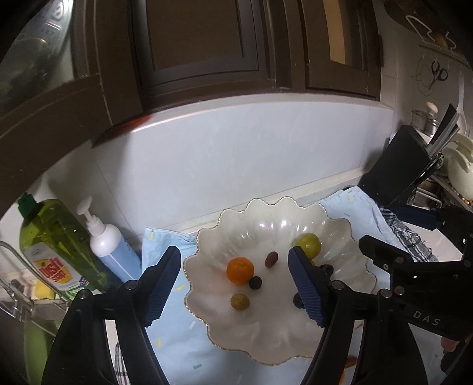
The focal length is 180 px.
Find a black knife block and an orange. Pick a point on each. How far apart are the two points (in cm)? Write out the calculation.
Black knife block: pixel (388, 183), depth ≈ 33.0 cm
Orange: pixel (240, 269), depth ≈ 26.5 cm
Difference in the image plane ≈ 40.2 cm
Depth difference = 33.0 - 26.5 = 6.5 cm
Total distance = sqrt(difference in the image plane^2 + depth difference^2) = sqrt(40.2^2 + 6.5^2) = 40.7 cm
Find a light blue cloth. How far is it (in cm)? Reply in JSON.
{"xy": [174, 345], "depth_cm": 19.8}
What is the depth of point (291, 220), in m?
0.333
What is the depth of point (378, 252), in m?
0.101
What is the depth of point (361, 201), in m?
0.365
